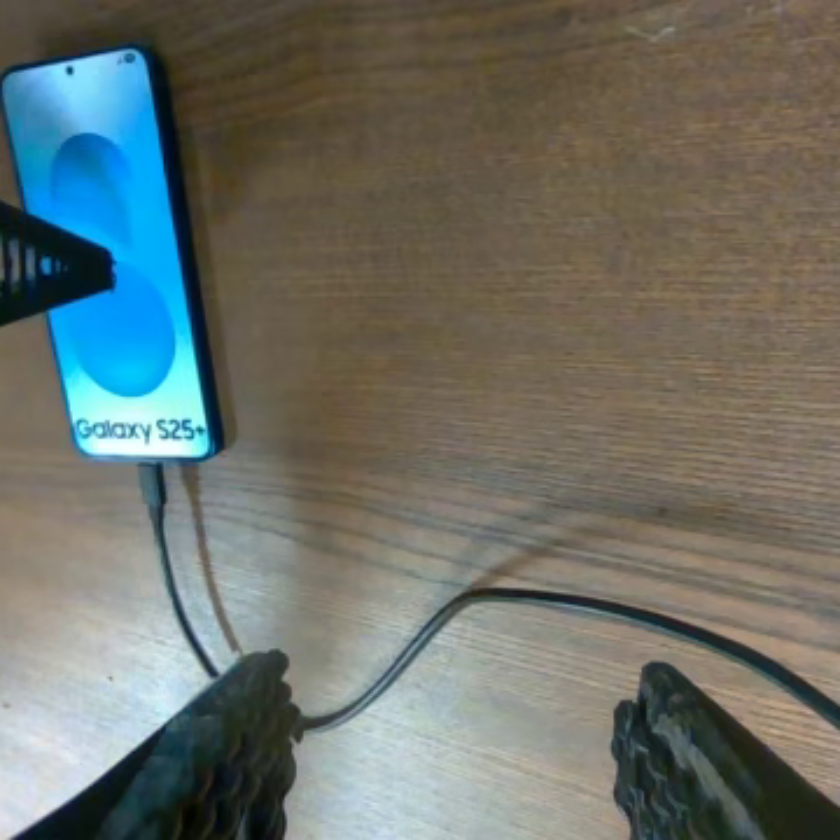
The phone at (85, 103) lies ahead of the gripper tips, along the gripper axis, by 24.1 cm.
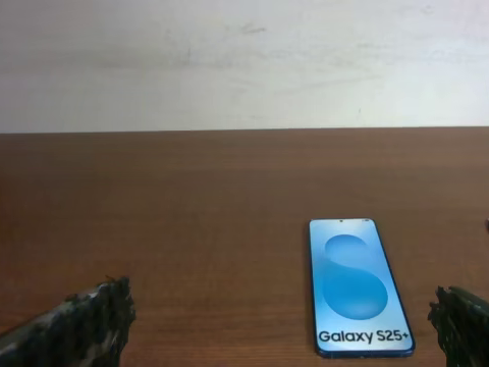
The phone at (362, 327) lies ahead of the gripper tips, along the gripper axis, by 11.5 cm.
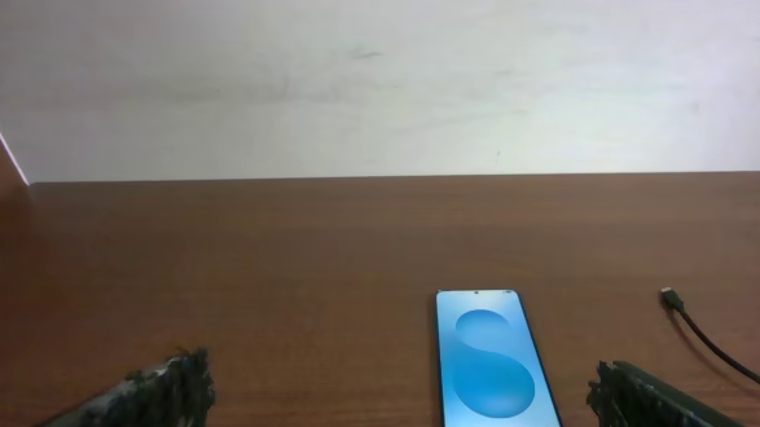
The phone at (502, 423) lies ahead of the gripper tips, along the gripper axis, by 11.6 cm.
